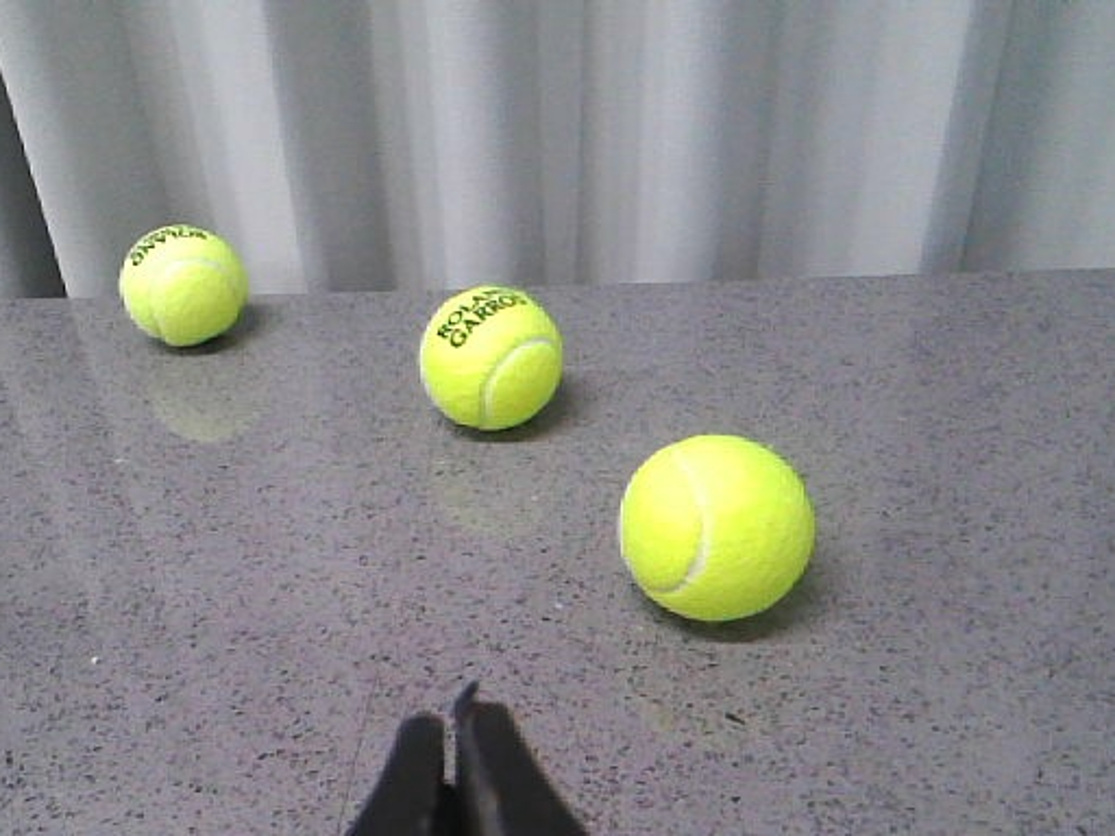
How far away does the tennis ball near x=717, y=523 sit from the point where this was shot?
Answer:
Estimated at 35.7 cm.
I'm curious how wide the tennis ball near x=717, y=523 is.
Answer:
Somewhere near 6.5 cm.
